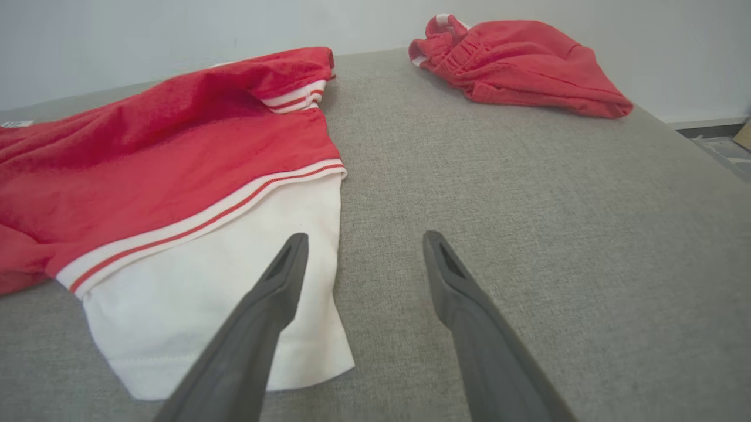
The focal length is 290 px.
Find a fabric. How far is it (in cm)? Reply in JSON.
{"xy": [588, 211], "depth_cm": 17.2}
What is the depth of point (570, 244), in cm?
15.8
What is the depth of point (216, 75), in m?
0.21
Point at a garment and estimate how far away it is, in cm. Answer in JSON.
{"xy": [512, 62], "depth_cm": 23.8}
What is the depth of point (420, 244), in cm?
15.9
